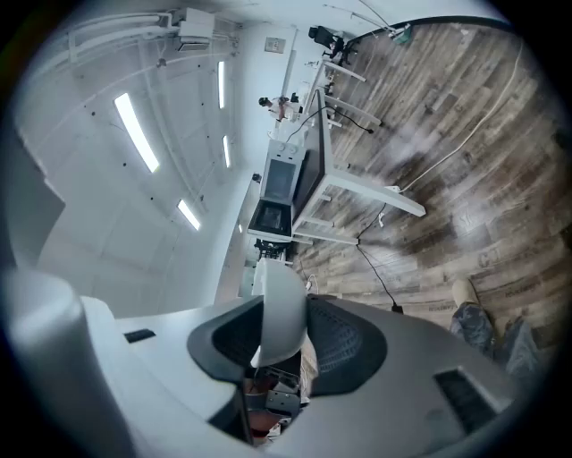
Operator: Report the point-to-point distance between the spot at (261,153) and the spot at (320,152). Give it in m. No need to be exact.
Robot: 5.0 meters
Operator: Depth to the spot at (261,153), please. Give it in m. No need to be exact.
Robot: 4.7 meters
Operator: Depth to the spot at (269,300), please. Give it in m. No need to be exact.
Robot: 0.1 meters
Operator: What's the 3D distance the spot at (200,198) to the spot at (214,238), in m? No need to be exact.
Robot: 1.3 meters
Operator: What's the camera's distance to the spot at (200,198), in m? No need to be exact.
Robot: 3.3 meters
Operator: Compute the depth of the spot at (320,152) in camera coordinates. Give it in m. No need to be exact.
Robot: 0.5 meters
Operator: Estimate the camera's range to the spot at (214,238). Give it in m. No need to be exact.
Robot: 3.8 meters
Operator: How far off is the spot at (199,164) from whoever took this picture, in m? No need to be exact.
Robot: 3.3 meters
